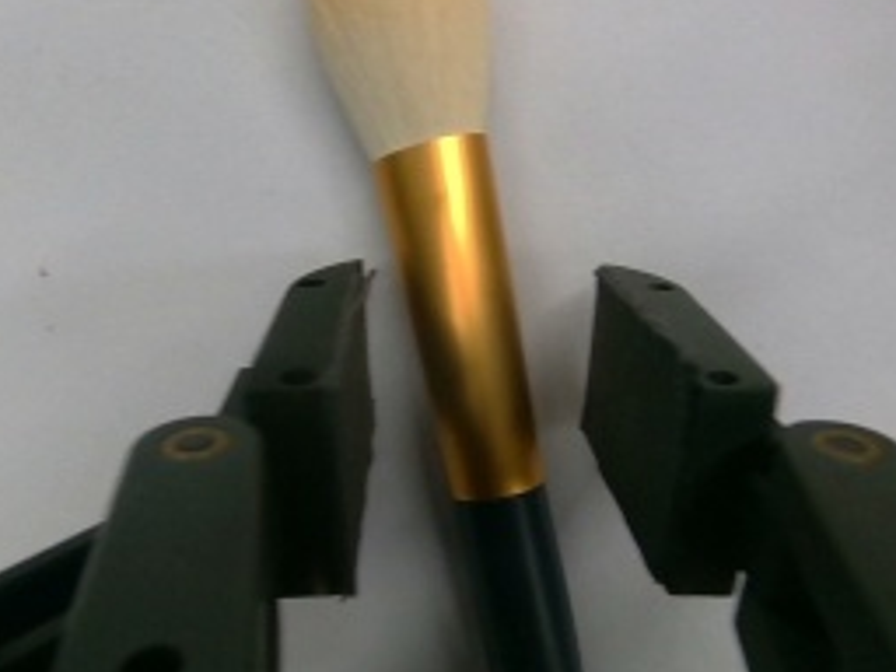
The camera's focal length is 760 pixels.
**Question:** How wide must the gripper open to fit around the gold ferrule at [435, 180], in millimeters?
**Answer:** About 13 mm.

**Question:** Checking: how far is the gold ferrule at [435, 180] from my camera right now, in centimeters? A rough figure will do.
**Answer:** About 10 cm.

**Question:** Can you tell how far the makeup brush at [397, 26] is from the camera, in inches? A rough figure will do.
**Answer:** About 4 in.

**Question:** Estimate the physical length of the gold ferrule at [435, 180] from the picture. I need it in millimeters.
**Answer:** About 46 mm.

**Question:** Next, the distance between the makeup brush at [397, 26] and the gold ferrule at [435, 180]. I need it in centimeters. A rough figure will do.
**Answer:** About 2 cm.

